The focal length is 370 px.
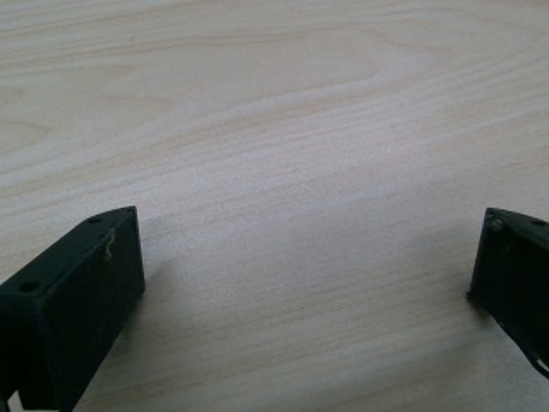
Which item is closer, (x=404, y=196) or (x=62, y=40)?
(x=404, y=196)

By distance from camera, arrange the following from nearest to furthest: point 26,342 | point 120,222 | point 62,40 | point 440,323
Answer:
point 26,342, point 120,222, point 440,323, point 62,40

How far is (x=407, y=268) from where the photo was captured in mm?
114

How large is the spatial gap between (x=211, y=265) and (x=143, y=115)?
64 mm

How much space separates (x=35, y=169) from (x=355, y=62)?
126mm

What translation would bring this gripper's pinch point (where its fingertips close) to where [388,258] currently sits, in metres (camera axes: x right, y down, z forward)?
(0.026, 0.009, 0.002)

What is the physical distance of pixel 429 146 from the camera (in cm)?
13.1

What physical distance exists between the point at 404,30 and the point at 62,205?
0.152 m

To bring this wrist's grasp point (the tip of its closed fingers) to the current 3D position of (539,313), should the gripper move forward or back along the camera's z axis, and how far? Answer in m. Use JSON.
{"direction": "back", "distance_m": 0.041}

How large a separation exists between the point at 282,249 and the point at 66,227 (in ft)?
0.230

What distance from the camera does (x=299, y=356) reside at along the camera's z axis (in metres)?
0.103

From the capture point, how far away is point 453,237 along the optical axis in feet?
0.388

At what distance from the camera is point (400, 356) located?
0.103m

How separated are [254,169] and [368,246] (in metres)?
0.045

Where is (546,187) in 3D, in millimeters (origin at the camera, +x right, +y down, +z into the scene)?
(92, -6, 125)

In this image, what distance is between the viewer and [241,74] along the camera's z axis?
14.8 centimetres

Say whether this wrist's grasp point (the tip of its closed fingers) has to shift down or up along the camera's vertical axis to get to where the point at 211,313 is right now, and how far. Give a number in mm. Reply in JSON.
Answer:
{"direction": "down", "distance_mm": 24}

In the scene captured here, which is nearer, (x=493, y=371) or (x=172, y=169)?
(x=493, y=371)

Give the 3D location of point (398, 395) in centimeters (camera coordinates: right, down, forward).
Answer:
(3.3, 5.1, 9.9)

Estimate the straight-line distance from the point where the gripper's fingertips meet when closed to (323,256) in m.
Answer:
0.010

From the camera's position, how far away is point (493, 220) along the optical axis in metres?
0.082

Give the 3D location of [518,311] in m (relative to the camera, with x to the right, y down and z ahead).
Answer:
(0.051, 0.022, 0.077)

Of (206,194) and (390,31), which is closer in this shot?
(206,194)

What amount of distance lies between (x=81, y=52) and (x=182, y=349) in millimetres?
129

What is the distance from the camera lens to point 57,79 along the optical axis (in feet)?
0.483

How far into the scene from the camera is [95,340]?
0.071 metres

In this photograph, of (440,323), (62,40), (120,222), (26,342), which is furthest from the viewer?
(62,40)
